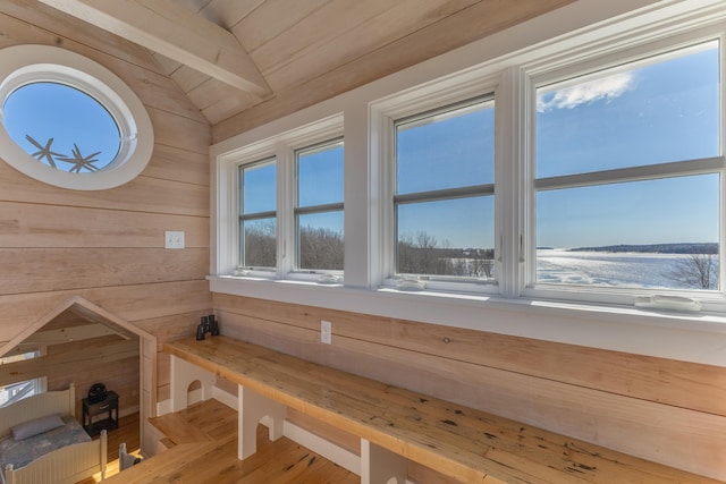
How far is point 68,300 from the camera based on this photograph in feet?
5.82

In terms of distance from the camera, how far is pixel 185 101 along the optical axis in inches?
90.8

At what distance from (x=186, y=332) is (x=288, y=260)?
3.31 ft

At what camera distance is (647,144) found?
1019mm

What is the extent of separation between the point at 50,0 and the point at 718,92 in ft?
7.98

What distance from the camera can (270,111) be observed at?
2.01 metres

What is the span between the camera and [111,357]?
3.05m

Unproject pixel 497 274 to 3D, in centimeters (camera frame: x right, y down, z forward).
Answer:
(56, 14, 127)

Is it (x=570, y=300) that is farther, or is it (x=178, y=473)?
(x=178, y=473)

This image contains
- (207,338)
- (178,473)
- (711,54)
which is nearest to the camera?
(711,54)

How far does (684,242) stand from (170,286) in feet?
8.94

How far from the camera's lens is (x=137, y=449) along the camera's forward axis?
8.77 ft

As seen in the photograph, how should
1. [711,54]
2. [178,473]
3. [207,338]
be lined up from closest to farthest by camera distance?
1. [711,54]
2. [178,473]
3. [207,338]

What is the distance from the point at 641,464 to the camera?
92 centimetres

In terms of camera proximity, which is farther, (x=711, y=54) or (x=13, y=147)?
(x=13, y=147)

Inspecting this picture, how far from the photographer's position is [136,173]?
2.03 meters

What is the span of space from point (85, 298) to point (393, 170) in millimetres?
1966

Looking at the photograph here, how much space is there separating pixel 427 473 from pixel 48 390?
3.35 meters

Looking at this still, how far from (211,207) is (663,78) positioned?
261 centimetres

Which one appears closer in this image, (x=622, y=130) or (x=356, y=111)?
(x=622, y=130)

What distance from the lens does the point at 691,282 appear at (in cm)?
97

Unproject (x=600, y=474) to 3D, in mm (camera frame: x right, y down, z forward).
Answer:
(681, 666, 880)

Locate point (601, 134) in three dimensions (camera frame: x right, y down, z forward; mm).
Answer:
(853, -385, 1098)
